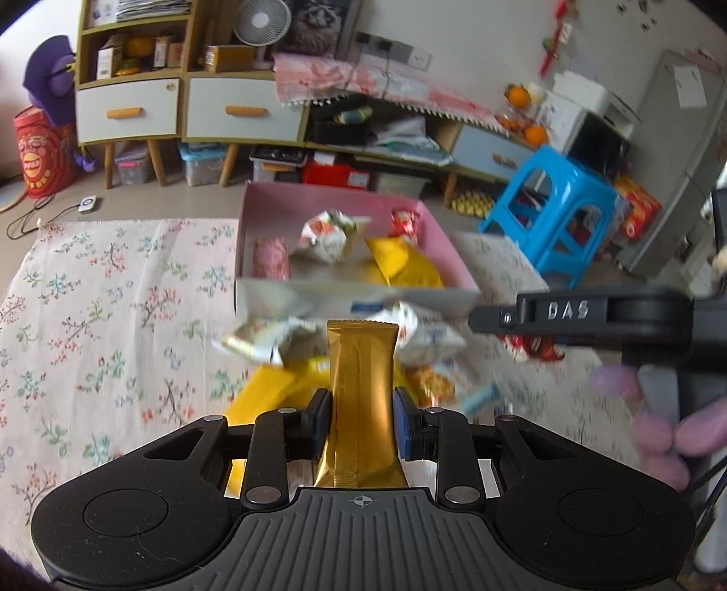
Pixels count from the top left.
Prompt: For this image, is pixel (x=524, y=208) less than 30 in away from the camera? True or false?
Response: False

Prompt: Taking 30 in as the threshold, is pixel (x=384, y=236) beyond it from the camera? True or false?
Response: False

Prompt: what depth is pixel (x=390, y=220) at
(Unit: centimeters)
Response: ~47.2 cm

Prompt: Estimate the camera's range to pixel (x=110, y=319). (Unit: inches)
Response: ~10.1 in

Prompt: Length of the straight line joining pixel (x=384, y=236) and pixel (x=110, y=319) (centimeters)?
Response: ~35.3 cm

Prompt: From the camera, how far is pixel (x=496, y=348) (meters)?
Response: ~0.366 m

